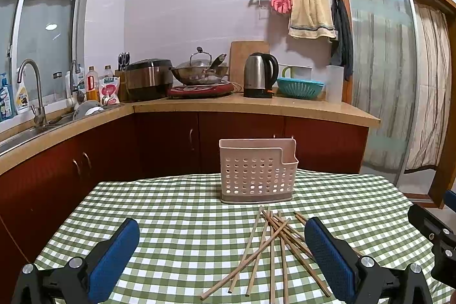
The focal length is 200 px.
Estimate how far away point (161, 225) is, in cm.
40.6
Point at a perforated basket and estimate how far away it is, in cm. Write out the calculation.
Position in the image: (257, 169)
Endpoints: (221, 171), (296, 170)
Span in the image = sqrt((296 - 221)^2 + (171 - 170)^2) = 75 px
Actual span ≈ 17.8 cm
Distance from the camera = focal length * actual span / span in the image = 200 * 17.8 / 75 = 47.5 cm
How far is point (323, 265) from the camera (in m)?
0.085
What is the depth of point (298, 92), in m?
0.946
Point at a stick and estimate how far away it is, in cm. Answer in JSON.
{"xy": [270, 240], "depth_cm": 35.4}
